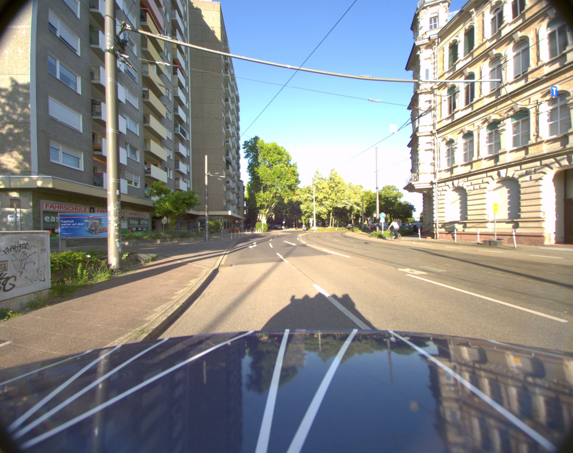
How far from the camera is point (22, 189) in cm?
1104

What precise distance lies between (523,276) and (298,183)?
176 feet

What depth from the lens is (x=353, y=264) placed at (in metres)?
8.32

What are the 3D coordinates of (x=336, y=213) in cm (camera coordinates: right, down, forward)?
(1679, -535, 6927)

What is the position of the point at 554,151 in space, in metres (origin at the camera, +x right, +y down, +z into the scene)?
(14.20, -4.09, 10.70)

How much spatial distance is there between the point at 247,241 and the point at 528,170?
846 inches

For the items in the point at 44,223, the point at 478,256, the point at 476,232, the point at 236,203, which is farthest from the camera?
the point at 236,203

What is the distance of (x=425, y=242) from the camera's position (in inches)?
652

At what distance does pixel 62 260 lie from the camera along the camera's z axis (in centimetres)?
525

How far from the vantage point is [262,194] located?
173 feet

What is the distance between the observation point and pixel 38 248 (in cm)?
379

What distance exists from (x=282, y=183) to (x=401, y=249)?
1594 inches

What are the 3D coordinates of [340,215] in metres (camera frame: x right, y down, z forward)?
(18.56, -4.61, 70.72)

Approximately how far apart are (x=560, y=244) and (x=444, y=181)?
24.4 feet

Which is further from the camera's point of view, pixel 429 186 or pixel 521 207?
pixel 429 186

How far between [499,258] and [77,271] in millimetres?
15882

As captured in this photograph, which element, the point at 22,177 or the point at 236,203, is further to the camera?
the point at 236,203

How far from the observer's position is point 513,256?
32.4 feet

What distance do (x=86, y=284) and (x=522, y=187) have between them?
20574 millimetres

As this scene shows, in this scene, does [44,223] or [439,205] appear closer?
[44,223]

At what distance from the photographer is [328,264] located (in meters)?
8.47

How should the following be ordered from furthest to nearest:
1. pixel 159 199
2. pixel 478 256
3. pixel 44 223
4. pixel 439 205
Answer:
pixel 159 199
pixel 439 205
pixel 44 223
pixel 478 256

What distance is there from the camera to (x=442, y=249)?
12.6m
